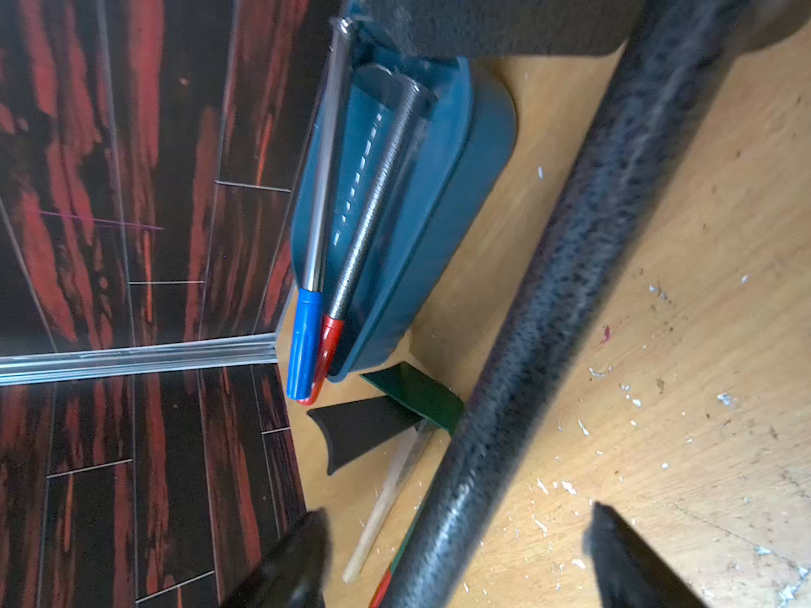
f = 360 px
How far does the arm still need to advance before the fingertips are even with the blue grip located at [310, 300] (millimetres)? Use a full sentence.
Projected onto the approach axis, the distance from the fingertips to the blue grip located at [310, 300] comes to 281 millimetres.

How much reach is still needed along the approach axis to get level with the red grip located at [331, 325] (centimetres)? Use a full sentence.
For the fingertips to be even with the red grip located at [331, 325], the arm must advance 28.9 centimetres.

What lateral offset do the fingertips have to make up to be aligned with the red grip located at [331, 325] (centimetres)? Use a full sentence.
The lateral move that lines the hand up with the red grip located at [331, 325] is 13.0 centimetres to the left.

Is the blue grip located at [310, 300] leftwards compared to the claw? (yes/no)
Yes

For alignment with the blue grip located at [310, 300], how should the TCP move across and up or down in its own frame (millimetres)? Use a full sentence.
To line the gripper up with the blue grip located at [310, 300] in its own frame, it should move 146 millimetres to the left and 62 millimetres down.

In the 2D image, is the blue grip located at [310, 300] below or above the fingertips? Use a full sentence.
In the 2D image, the blue grip located at [310, 300] is above the fingertips.

